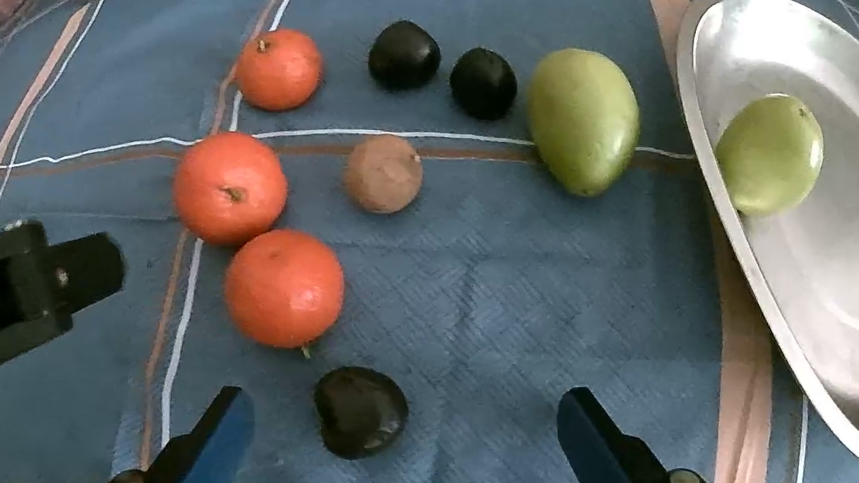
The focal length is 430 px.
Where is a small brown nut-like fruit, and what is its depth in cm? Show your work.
Position in the image: (382, 171)
Edges: (374, 212), (394, 135)
Apparent size = sqrt((394 - 374)**2 + (212 - 135)**2) = 80 px
Physical size ~ 2.5 cm
Depth = focal length * physical size / apparent size = 430 * 2.5 / 80 = 13.4 cm
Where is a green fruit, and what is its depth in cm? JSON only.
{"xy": [582, 104], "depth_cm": 11.5}
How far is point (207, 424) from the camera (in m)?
0.09
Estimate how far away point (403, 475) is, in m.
0.12
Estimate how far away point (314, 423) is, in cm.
12.6
